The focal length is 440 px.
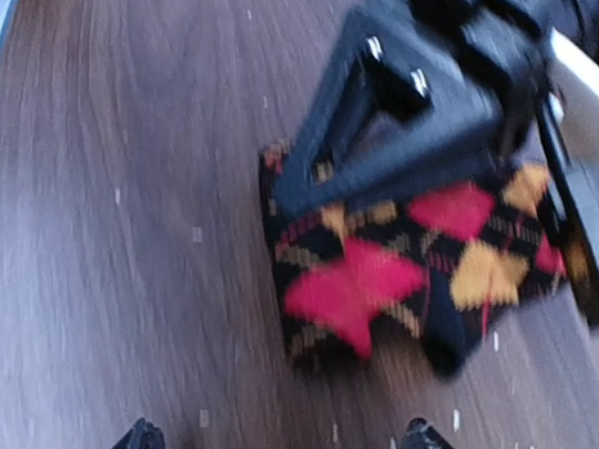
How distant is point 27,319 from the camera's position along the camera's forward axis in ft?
0.398

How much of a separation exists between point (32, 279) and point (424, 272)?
0.143 m

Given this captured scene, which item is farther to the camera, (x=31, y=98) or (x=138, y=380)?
(x=31, y=98)

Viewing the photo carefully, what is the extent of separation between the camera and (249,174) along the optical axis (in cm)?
17.5

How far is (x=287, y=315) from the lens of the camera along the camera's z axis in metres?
0.134

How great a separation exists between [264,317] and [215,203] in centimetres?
4.7

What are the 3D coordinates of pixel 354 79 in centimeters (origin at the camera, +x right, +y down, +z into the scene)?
(2.0, -5.1, 14.9)

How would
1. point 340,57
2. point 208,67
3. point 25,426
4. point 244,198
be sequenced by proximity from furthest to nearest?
point 208,67
point 244,198
point 340,57
point 25,426

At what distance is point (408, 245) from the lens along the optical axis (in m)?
0.173

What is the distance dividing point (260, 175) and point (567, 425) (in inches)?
7.23

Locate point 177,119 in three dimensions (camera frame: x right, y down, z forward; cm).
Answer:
(-5.2, -4.5, 17.7)

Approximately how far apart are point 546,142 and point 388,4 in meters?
0.072

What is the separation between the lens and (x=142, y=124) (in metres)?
0.170

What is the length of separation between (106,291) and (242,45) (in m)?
0.143

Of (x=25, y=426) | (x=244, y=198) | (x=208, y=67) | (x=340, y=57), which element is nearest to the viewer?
(x=25, y=426)

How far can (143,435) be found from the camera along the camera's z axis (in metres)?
0.082

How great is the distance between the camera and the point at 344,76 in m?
0.143

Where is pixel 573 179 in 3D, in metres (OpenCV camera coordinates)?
(0.082, -0.013, 0.113)

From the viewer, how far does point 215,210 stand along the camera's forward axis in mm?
163

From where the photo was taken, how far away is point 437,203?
0.193 m

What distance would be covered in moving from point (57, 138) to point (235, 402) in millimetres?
122

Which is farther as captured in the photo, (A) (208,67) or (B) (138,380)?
(A) (208,67)
